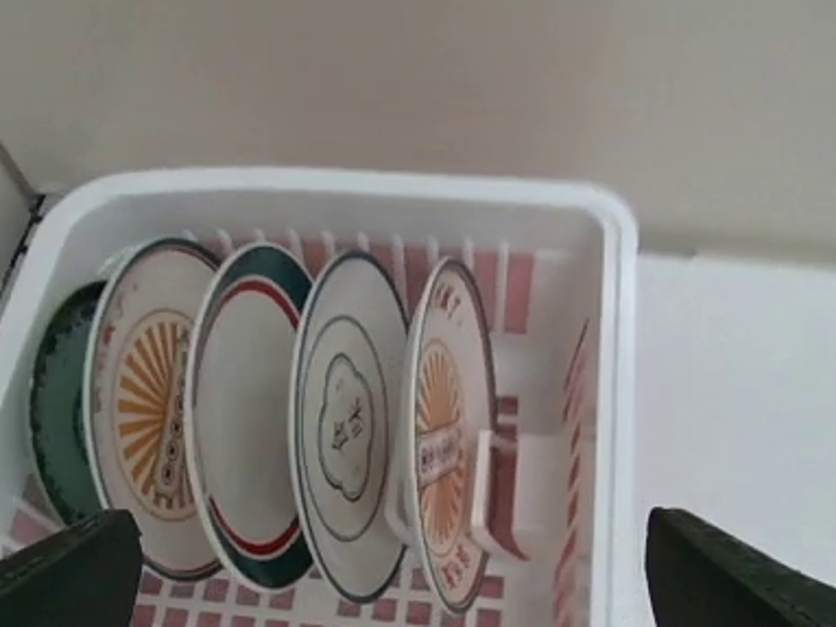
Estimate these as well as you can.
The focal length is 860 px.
Q1. Estimate the left/right move needed to align the gripper with the white upright rib.
A1. 41 mm to the right

Q2. how far ahead along the gripper direction is the orange sunburst plate at pixel (151, 411)
A2. 198 mm

Q3. Could you say whether the green-rimmed plate at pixel (249, 418) or the dish rack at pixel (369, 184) is closer to the end effector tips?
A3. the green-rimmed plate

Q4. Distance from the end of the fingers to the grey-rimmed plate at pixel (348, 422), please.
A4. 296 mm

Q5. how much left or right till im lined up with the orange sunburst plate at pixel (151, 411)
A5. 128 mm to the left

Q6. Tell me the gap between the fingertips and the dark teal plate at pixel (53, 396).
A6. 315 mm

